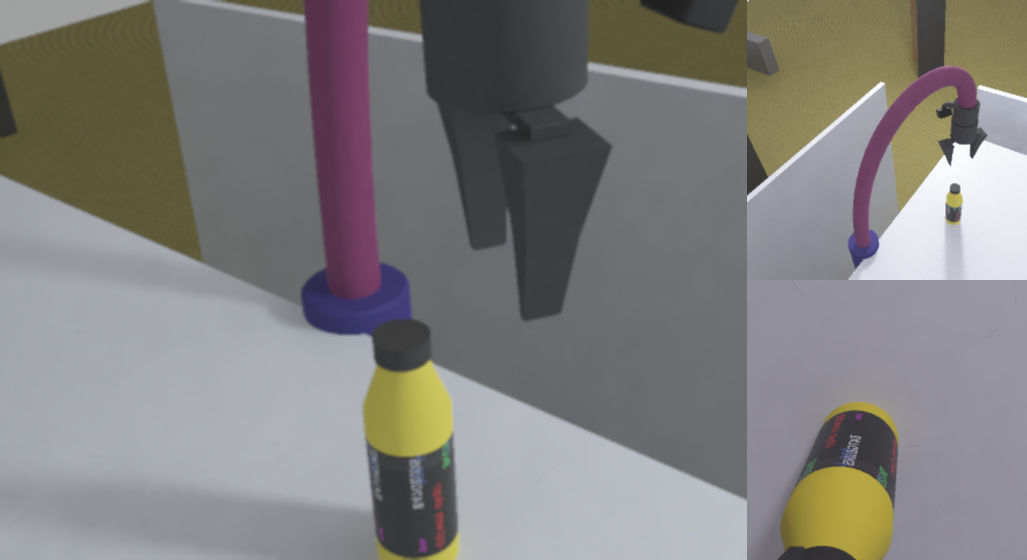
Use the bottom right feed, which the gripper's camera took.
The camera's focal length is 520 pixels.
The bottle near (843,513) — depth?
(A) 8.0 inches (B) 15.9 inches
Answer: A
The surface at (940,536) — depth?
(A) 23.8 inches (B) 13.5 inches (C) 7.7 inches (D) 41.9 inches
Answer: B
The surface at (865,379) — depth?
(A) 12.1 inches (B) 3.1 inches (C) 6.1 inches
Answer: A
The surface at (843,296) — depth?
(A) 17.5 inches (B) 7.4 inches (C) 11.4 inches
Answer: C
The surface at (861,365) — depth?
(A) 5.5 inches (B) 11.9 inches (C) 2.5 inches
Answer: B
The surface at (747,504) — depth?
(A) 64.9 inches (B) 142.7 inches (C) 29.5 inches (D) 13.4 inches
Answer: D
